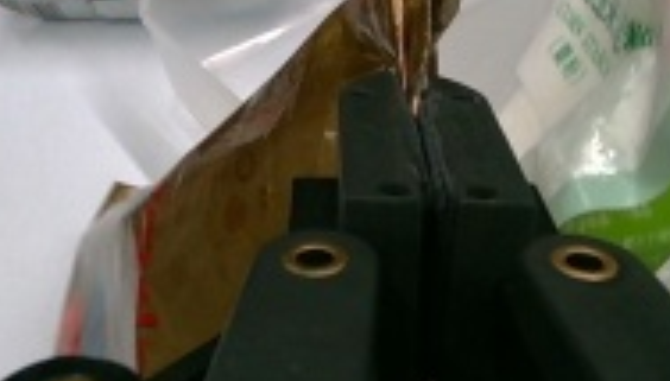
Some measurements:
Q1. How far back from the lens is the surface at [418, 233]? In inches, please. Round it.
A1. 3 in

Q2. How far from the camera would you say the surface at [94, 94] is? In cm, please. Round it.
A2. 35 cm

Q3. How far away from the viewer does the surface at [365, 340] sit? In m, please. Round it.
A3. 0.06 m

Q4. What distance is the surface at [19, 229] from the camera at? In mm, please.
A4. 298 mm

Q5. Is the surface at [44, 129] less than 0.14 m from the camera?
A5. no

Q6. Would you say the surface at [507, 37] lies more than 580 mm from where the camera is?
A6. no

